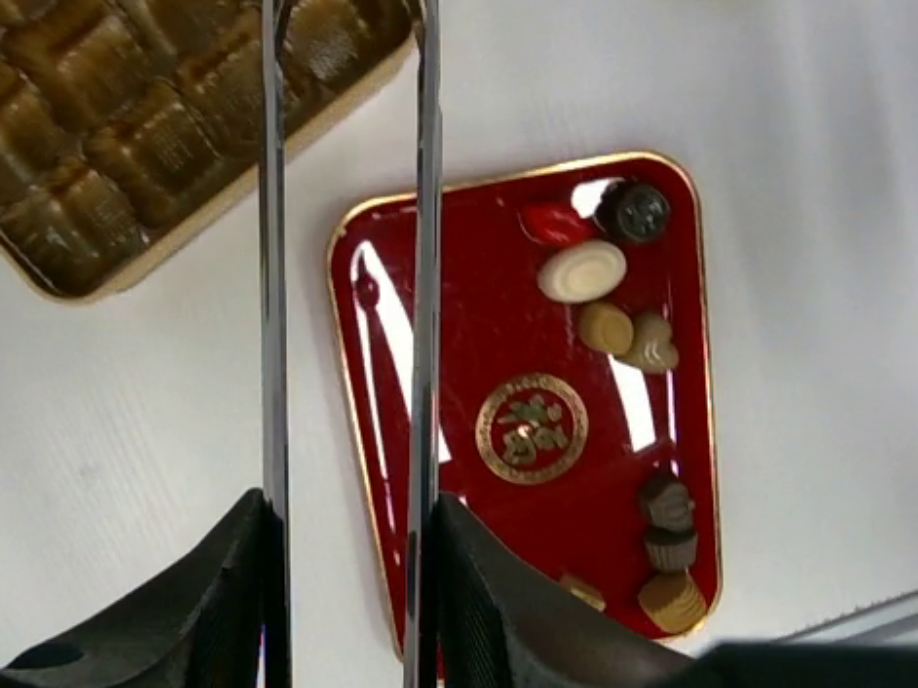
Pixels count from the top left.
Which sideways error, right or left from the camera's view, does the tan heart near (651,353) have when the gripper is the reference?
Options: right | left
right
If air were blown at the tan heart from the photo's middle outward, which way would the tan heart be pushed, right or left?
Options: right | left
right
